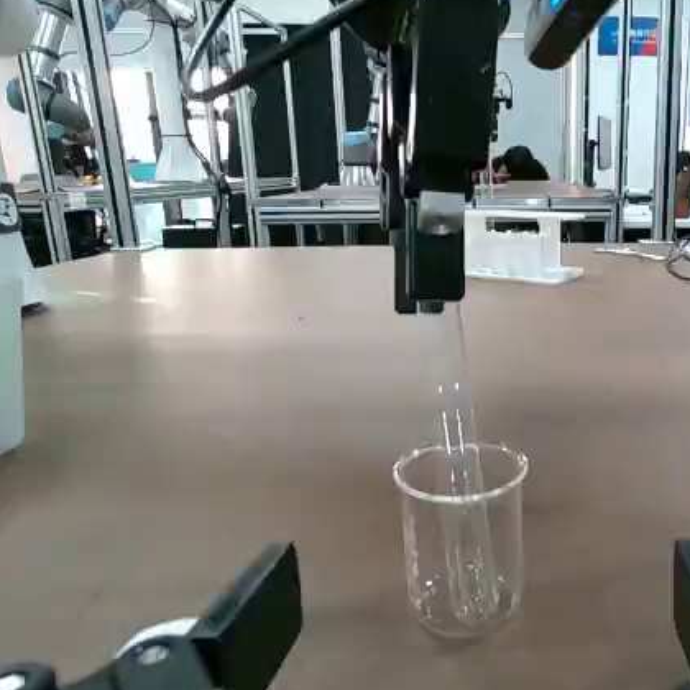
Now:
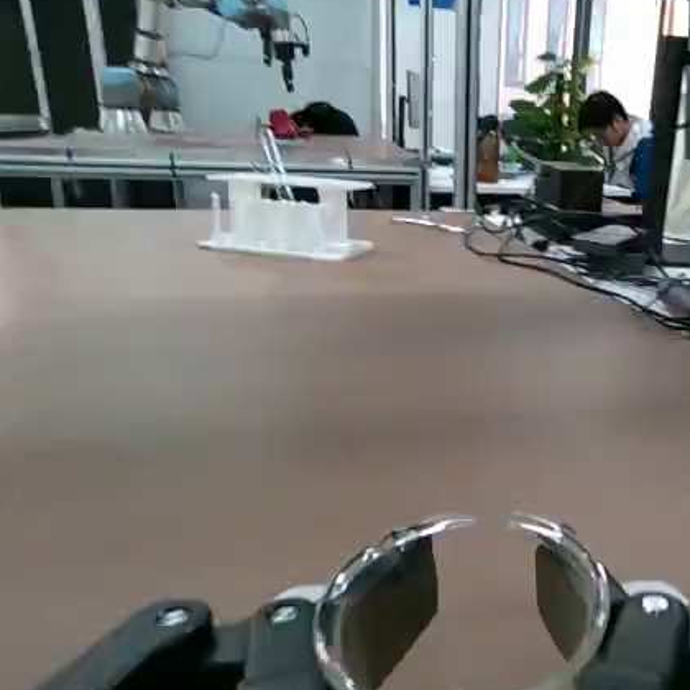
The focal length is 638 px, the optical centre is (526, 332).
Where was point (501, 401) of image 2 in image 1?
out of view
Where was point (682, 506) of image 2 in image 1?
out of view
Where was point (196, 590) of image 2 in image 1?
hidden
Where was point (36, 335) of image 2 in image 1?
[331, 337]
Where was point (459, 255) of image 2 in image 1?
[663, 280]
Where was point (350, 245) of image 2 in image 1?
[564, 271]
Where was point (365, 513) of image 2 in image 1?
[623, 476]
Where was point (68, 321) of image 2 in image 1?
[350, 327]
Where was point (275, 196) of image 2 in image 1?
[498, 228]
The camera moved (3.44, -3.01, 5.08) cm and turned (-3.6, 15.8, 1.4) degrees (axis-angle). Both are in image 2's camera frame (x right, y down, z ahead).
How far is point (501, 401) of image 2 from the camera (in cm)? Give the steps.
Match in image 1: out of view, so can't triangulate
Estimated depth ≈ 43.8 cm
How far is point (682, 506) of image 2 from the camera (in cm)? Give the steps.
Match in image 1: out of view, so can't triangulate
Estimated depth ≈ 32.3 cm
